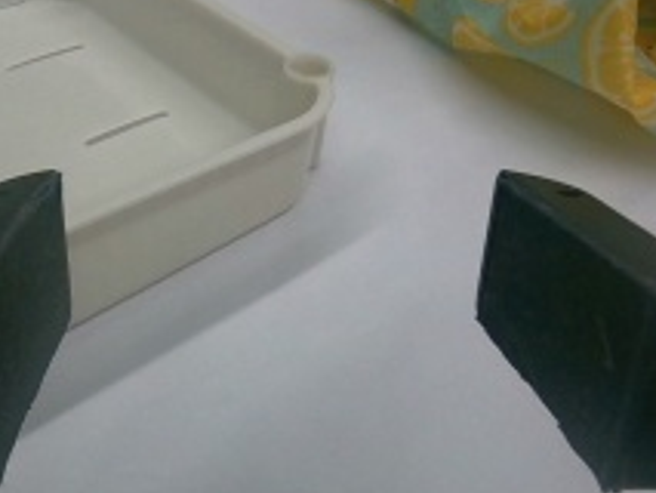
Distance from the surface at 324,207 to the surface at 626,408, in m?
0.15m
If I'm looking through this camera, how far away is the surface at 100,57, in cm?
27cm
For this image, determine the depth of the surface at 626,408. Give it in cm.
8cm
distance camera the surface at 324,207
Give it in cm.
22cm
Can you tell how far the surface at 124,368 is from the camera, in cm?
17cm
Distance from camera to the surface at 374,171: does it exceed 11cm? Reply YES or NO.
YES
